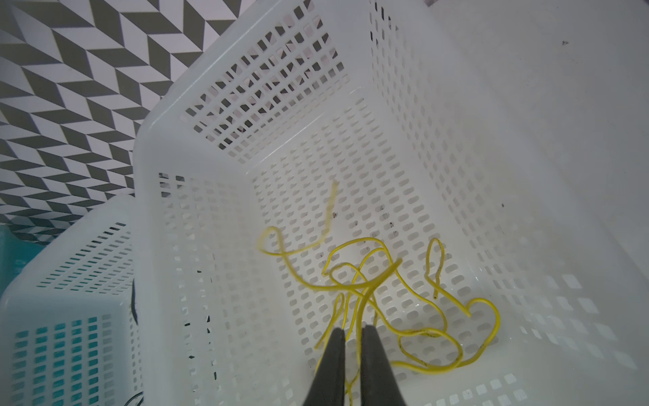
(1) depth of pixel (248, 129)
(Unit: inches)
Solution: 10.2 inches
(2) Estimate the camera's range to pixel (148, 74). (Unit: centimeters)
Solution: 23.2 centimeters
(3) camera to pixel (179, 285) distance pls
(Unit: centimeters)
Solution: 18.8 centimeters
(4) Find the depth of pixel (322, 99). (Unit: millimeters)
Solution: 260 millimeters
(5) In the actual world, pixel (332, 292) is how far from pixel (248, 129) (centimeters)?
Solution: 19.4 centimeters
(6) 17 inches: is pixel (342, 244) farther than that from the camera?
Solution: no
